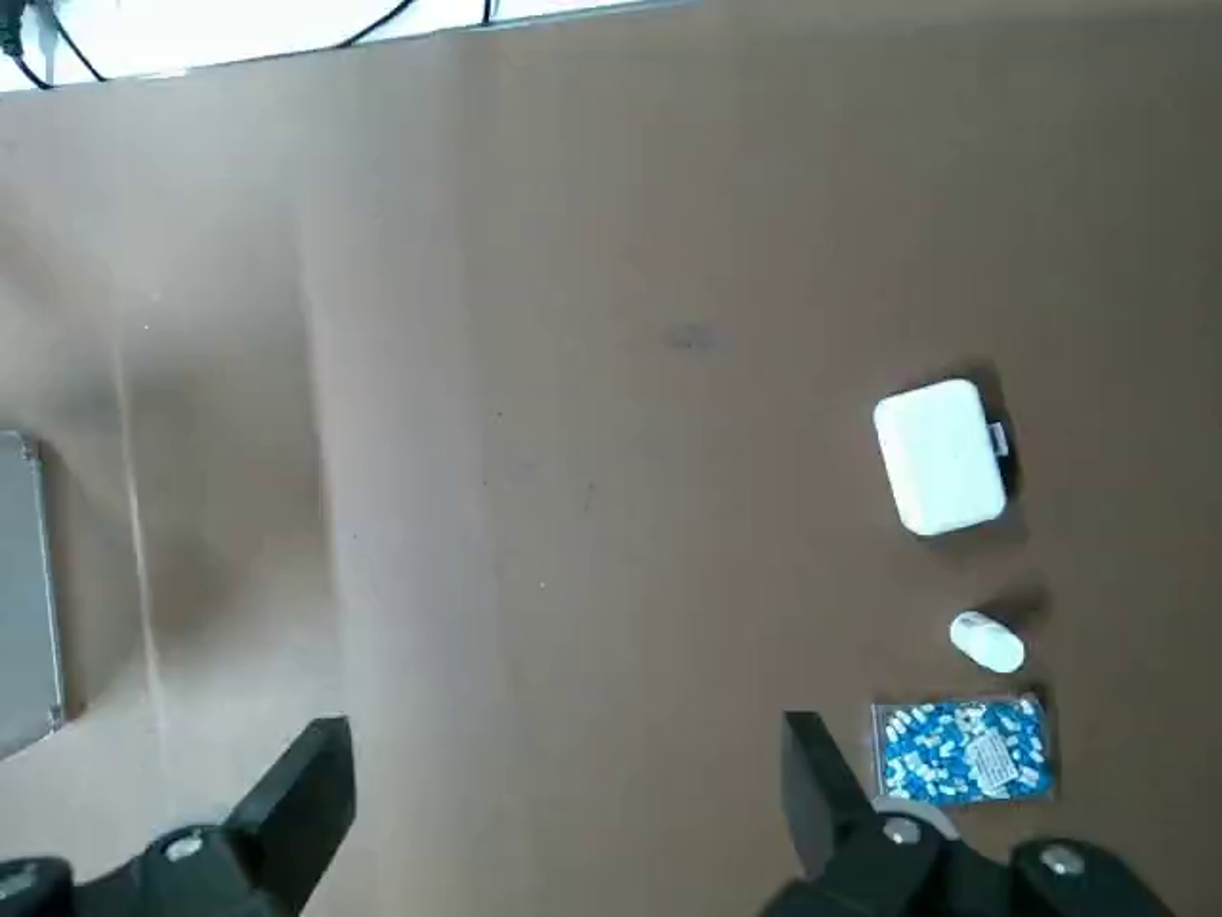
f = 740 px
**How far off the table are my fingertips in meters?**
0.435

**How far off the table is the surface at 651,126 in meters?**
0.000

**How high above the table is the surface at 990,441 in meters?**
0.030

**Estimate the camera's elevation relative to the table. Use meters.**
0.588

